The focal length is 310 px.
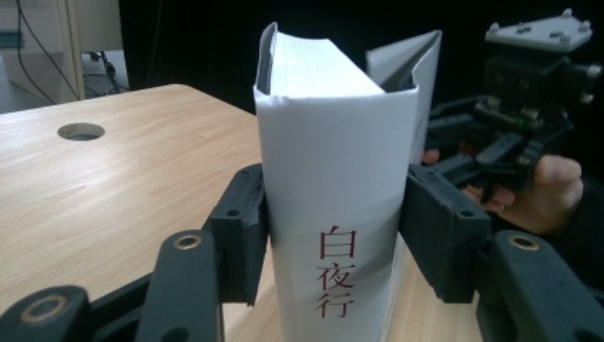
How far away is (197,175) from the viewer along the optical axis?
37.3 centimetres

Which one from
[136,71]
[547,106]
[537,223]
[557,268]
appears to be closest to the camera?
[557,268]

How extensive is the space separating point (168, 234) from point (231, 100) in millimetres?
1352

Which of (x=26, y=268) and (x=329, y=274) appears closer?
(x=329, y=274)

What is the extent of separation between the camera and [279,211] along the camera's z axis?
0.083m

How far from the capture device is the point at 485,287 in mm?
67

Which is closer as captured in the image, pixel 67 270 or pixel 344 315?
pixel 344 315

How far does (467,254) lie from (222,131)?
0.453m

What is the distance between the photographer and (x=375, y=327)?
10.2 centimetres

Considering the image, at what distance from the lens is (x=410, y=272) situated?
32.2 centimetres

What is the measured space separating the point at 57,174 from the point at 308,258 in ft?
1.132

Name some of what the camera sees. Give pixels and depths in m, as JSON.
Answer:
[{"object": "book", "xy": [335, 214], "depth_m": 0.080}]

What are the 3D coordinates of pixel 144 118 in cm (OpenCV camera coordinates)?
(-23.5, -7.7, 45.9)

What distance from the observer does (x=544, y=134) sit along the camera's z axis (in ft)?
0.677

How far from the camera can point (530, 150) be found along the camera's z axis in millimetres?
197

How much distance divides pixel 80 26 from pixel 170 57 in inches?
14.94

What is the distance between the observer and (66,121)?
401mm

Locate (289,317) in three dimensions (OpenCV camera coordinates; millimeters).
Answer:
(-4, 47, 99)
